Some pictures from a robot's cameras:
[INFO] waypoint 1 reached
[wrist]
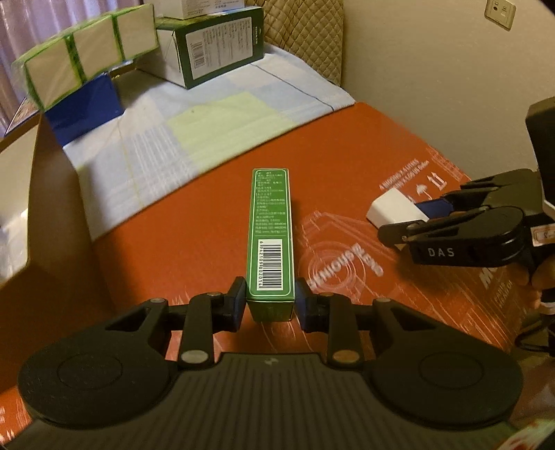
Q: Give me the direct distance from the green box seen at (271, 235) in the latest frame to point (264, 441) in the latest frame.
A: 13.3cm
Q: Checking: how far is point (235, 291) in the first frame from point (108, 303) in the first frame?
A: 14.9cm
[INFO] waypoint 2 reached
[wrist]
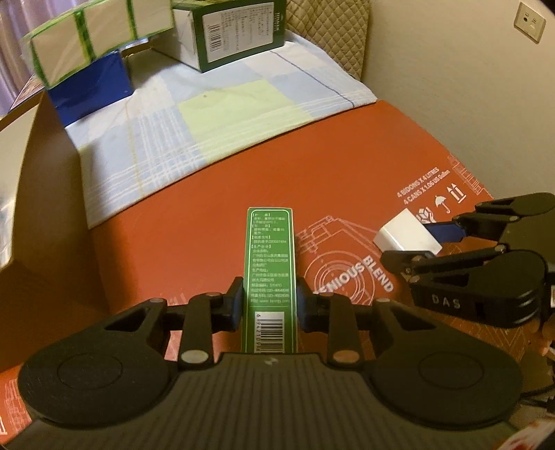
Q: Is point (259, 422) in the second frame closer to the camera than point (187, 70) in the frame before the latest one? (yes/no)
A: yes
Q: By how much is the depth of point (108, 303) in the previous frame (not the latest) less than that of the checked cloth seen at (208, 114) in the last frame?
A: 12.7cm
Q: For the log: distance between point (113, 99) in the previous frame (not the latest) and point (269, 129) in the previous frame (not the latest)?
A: 28.2cm
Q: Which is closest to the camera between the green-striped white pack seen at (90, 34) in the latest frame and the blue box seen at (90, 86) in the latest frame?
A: the green-striped white pack
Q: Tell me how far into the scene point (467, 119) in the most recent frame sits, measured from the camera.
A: 58.8cm
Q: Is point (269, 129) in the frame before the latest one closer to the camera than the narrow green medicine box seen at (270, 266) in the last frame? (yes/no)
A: no
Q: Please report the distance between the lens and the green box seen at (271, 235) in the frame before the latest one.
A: 16.3cm
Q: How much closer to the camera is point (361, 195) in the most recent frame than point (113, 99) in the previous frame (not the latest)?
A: 9.8cm
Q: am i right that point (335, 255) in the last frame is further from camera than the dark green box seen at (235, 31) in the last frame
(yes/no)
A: no
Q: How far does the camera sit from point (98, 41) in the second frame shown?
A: 25.1cm
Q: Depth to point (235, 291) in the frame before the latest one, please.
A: 12.4cm
